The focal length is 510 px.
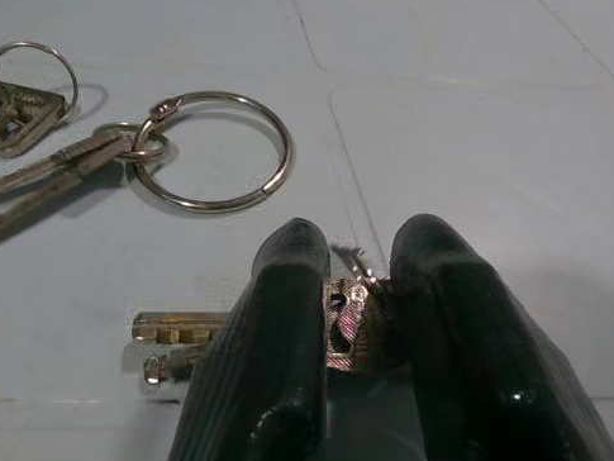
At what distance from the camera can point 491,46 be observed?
0.604ft

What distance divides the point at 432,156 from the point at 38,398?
10.8cm

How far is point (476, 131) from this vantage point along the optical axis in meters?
0.151

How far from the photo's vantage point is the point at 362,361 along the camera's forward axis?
3.95 inches

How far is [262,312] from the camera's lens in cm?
7.3

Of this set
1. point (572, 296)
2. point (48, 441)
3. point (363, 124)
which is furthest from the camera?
point (363, 124)

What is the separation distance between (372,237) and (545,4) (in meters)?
0.160

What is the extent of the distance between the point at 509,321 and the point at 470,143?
0.303ft

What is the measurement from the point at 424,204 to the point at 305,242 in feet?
0.140

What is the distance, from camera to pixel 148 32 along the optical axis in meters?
0.168

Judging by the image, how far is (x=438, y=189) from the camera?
133 millimetres

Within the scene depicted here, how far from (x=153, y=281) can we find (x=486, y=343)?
7.2cm

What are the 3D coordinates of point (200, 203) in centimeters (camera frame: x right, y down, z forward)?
(-2.5, -0.6, 12.1)

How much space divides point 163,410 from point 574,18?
21.3cm

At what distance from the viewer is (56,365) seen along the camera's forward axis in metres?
0.097

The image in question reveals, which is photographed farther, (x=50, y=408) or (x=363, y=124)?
(x=363, y=124)

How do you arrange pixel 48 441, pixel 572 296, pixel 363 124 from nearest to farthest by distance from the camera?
pixel 48 441
pixel 572 296
pixel 363 124

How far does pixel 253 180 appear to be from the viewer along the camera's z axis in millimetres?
131

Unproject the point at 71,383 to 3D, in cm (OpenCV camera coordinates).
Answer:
(-4.2, 2.7, 9.6)

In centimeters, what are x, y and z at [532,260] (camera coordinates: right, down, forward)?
(5.4, 0.7, 12.1)

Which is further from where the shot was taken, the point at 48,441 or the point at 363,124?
the point at 363,124

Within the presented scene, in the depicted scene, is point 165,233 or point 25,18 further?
point 25,18

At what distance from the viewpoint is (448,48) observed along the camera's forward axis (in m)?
0.180
